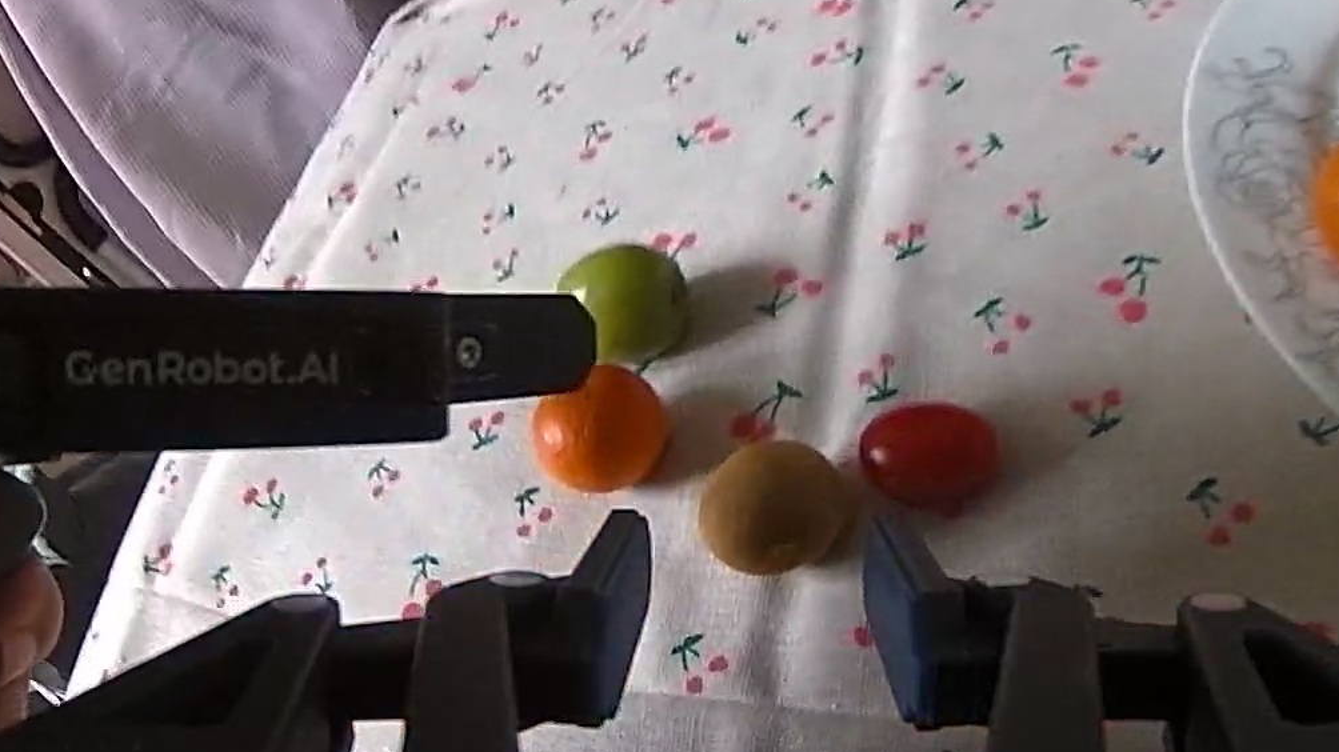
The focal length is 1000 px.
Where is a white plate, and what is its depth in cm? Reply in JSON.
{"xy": [1335, 40], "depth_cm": 21.6}
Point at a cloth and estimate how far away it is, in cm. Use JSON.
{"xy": [883, 82], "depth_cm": 28.0}
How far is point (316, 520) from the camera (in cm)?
25.2
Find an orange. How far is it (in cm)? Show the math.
Location: (595, 438)
Opposite edges: (544, 469), (658, 398)
Size in the image = √((658 − 544)² + (469 − 398)²) = 134 px
Real size ≈ 3.0 cm
Depth = focal length × real size ÷ size in the image = 1000 × 3.0 ÷ 134 = 22.4 cm
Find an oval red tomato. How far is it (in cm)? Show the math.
Location: (928, 455)
Opposite edges: (859, 451), (997, 457)
Size in the image = √((997 − 859)² + (457 − 451)²) = 138 px
Real size ≈ 2.7 cm
Depth = focal length × real size ÷ size in the image = 1000 × 2.7 ÷ 138 = 19.6 cm
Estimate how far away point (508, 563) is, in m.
0.221
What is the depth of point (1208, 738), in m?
0.068
